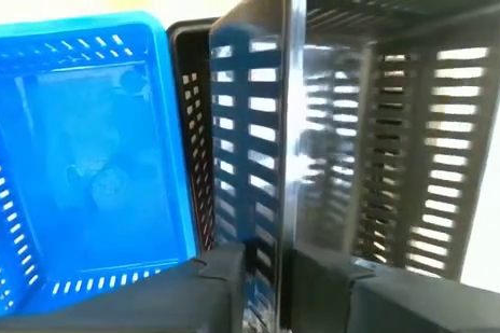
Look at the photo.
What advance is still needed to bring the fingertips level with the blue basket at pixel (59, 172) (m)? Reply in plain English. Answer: I'd say 0.152 metres.
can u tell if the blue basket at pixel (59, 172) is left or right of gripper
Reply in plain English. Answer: Left, as far as I can tell.
